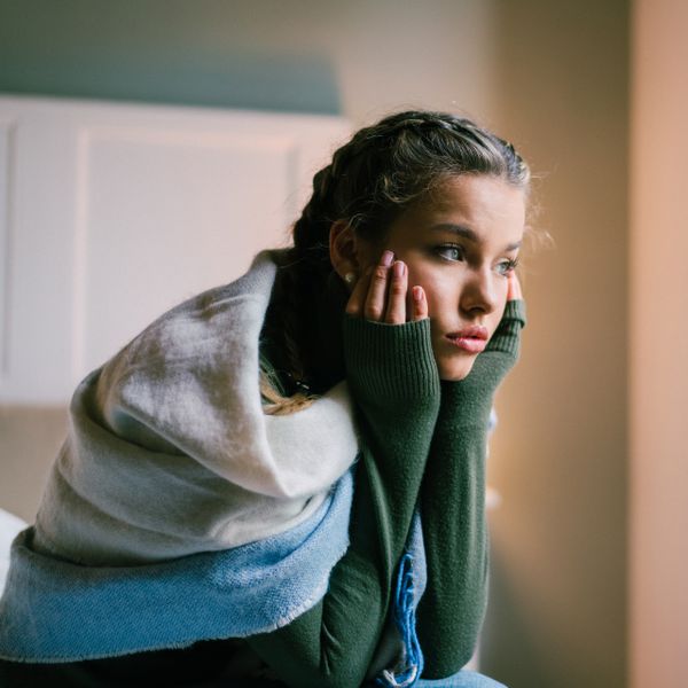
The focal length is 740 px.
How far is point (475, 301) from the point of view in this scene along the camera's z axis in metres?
0.80

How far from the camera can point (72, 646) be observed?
0.74 m

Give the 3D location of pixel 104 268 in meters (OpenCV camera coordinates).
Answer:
(-0.58, -0.18, 1.79)

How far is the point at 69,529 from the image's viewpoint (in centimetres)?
75

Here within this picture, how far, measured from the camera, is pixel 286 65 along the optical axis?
191 centimetres

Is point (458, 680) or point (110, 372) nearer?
point (110, 372)

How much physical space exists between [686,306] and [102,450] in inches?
50.5

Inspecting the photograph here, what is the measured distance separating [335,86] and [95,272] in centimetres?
77

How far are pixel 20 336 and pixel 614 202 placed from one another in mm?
1491

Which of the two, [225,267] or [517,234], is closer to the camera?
[517,234]

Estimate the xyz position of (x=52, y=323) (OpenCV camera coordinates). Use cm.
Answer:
(-69, -5, 176)

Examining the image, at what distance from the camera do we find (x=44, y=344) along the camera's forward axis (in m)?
1.75

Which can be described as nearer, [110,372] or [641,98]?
[110,372]

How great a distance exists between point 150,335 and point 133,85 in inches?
54.3

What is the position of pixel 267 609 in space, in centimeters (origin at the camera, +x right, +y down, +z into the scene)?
(-7, 25, 71)

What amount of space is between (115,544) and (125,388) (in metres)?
0.17

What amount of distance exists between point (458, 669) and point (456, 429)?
0.28m

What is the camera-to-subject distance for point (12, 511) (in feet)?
6.10

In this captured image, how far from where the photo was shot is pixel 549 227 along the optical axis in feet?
6.26

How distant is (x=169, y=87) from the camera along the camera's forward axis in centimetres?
190

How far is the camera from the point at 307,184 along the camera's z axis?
1820mm

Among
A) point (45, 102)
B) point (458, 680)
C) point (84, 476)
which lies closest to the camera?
point (84, 476)

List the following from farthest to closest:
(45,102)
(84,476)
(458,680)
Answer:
(45,102), (458,680), (84,476)
